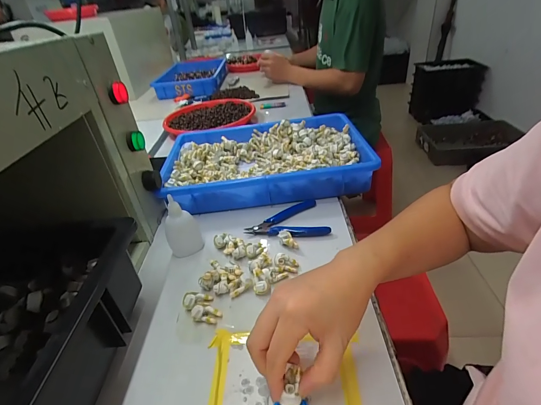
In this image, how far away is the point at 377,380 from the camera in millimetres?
277

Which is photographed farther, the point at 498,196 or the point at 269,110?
the point at 269,110

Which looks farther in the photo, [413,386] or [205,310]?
[413,386]

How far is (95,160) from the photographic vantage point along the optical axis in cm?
37.2

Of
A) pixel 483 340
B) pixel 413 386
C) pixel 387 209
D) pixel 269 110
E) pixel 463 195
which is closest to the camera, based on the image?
pixel 463 195

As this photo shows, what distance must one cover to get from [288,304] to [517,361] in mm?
160

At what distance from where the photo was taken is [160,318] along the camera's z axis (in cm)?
36.0

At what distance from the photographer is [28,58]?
261mm

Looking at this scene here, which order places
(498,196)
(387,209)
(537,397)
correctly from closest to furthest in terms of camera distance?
(537,397)
(498,196)
(387,209)

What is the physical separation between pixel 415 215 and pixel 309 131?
32.8 cm

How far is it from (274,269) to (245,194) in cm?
15.6

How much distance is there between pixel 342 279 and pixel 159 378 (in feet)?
0.67

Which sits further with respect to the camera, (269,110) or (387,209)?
(387,209)

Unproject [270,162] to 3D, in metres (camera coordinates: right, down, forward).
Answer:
(-0.001, -0.080, 0.607)

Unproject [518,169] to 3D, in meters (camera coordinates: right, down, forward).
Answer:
(0.208, -0.028, 0.257)

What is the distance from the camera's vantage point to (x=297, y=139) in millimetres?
632

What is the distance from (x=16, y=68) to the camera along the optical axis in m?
0.25

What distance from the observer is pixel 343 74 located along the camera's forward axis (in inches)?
39.31

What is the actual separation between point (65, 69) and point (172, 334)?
0.30 meters

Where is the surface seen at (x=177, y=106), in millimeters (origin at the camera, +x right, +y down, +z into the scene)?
(-325, -337, 1068)

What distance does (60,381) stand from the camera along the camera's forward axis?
0.949 feet

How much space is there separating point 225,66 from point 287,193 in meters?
1.04

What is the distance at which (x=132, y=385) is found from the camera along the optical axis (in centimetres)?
29.8
